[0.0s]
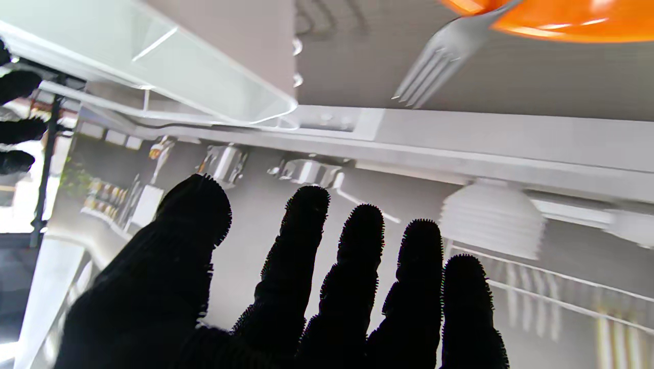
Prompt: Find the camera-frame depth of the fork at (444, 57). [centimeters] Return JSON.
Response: {"value_cm": 15.6}

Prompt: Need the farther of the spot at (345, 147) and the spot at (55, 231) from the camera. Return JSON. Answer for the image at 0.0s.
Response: {"value": "spot at (55, 231)"}

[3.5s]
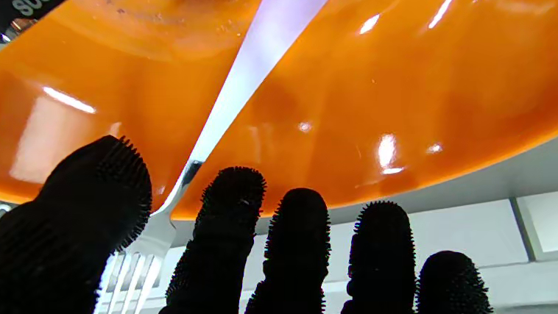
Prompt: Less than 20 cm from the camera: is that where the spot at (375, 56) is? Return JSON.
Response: {"value": true}

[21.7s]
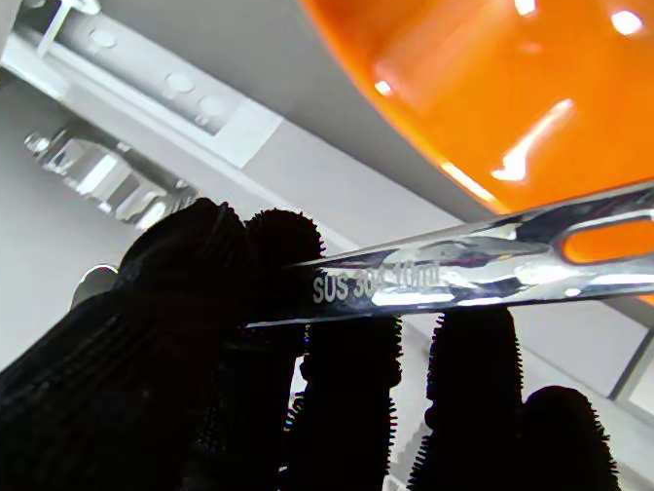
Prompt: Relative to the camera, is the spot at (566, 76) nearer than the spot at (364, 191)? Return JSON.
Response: {"value": true}

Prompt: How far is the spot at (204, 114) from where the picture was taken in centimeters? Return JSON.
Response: {"value_cm": 45.6}

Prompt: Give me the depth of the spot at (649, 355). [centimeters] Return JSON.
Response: {"value_cm": 35.8}

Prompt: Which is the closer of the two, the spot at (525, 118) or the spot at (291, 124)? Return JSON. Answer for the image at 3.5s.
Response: {"value": "spot at (525, 118)"}

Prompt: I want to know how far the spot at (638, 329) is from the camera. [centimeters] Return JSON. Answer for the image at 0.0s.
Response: {"value_cm": 27.9}

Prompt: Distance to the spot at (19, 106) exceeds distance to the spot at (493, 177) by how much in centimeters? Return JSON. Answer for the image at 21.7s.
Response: {"value_cm": 33.0}

